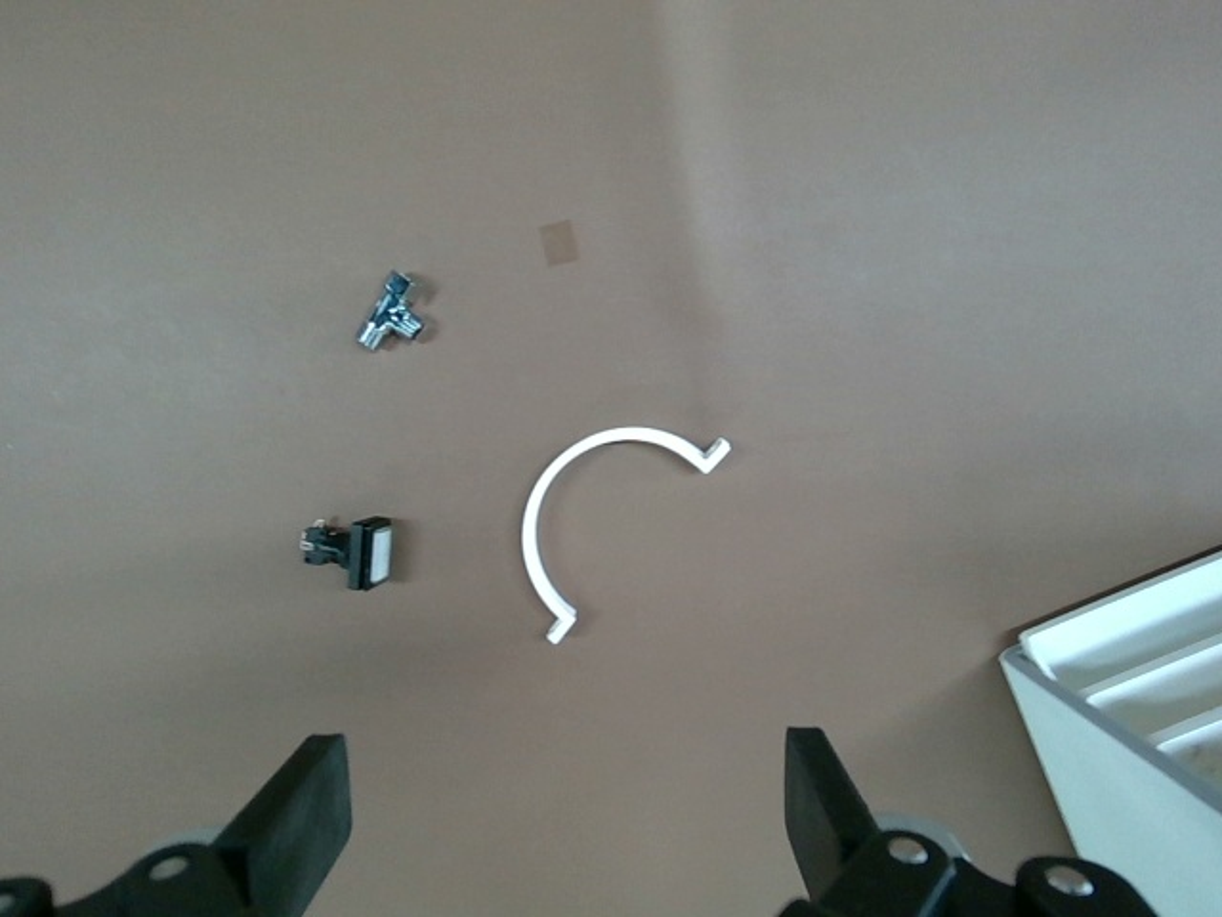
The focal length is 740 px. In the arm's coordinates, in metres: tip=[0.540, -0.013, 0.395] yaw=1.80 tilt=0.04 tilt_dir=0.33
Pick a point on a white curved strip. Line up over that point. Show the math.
White curved strip: pixel (707, 459)
Going straight down, the gripper lands at: (601, 479)
Offset right in the image ≈ 0.078 m
Offset up in the image ≈ 0.015 m
Image right, in the arm's axes = (cos(yaw), sin(yaw)) = (cos(1.80), sin(1.80)) = (-0.227, 0.974)
Image up, in the arm's axes = (-sin(yaw), cos(yaw)) = (-0.974, -0.227)
Move = offset right · image right + offset up · image up = 0.078 · (-0.227, 0.974) + 0.015 · (-0.974, -0.227) = (-0.032, 0.073) m
Target = tip + move = (0.540, -0.013) + (-0.032, 0.073) = (0.508, 0.060) m
Length of the move = √((-0.032)² + 0.073²) = 0.080 m
Lined up already (within 0.02 m)? 0.080 ≥ 0.02, so no
